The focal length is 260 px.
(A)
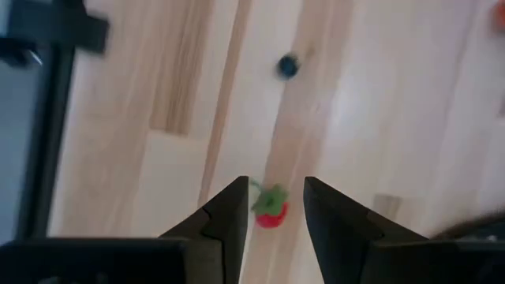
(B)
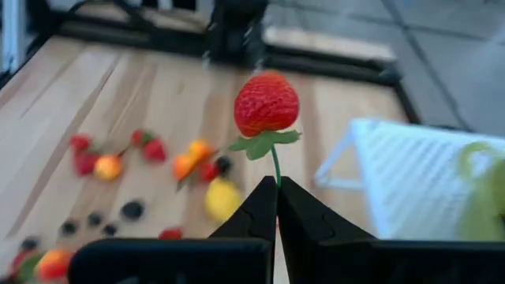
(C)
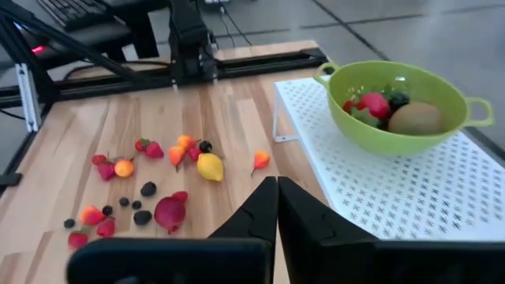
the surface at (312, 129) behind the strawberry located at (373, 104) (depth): 2.5 inches
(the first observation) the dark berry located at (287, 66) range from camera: 7.2 inches
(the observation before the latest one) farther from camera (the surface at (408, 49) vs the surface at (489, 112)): the surface at (408, 49)
